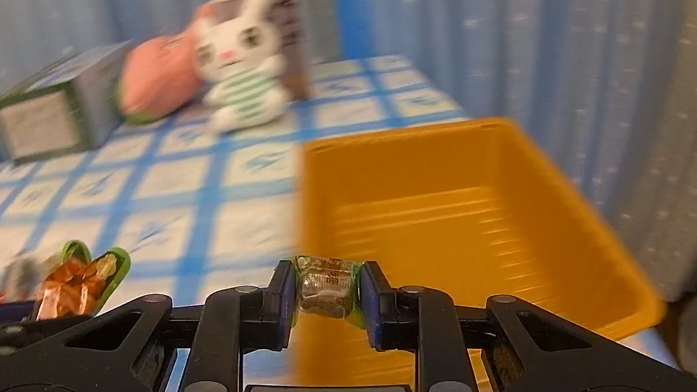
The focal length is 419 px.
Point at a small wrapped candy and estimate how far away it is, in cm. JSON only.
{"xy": [327, 285], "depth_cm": 12.6}
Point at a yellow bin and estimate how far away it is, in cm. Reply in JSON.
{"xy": [468, 176], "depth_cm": 41.2}
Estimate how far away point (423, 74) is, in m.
0.843
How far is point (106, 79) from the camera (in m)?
0.665
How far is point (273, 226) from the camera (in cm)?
41.0
